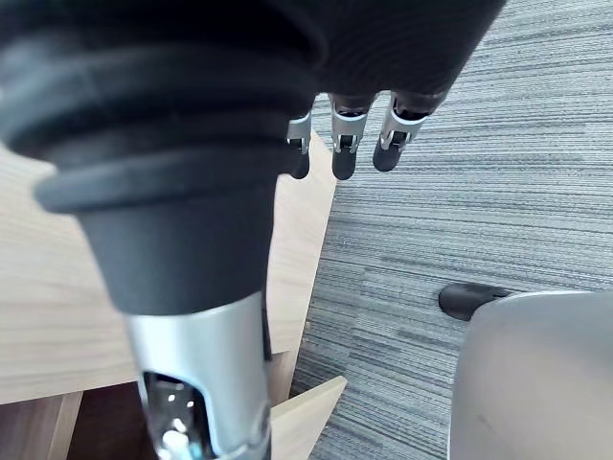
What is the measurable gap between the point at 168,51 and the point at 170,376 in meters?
0.053

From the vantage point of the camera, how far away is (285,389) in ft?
2.091

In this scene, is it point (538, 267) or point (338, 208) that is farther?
point (338, 208)

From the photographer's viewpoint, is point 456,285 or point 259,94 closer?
point 259,94

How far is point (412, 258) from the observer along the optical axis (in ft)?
1.936

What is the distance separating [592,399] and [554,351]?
0.094 feet

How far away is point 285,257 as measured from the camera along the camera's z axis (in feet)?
1.792

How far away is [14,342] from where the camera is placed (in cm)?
20.7

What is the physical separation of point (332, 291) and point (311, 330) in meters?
0.101

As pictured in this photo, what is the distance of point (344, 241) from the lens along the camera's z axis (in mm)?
667

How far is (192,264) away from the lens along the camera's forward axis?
4.8 cm

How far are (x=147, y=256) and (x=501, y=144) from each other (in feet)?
2.168

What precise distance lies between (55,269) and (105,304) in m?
0.055

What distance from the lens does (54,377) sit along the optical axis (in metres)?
0.233

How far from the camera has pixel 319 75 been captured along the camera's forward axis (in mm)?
61

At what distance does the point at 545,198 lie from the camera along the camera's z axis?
486 millimetres

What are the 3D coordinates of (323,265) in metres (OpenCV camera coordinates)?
(0.058, 0.059, 0.680)

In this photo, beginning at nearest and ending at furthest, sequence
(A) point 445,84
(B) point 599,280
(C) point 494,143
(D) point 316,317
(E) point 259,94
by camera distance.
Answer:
(E) point 259,94
(A) point 445,84
(B) point 599,280
(C) point 494,143
(D) point 316,317

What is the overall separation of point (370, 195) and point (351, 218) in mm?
67

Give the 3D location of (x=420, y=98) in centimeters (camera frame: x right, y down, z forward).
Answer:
(4.0, -4.7, 9.4)

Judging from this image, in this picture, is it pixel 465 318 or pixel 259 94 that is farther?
pixel 465 318

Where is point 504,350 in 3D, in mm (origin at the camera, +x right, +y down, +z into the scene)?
(133, 71, 185)

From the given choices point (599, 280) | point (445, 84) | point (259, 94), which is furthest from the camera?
point (599, 280)
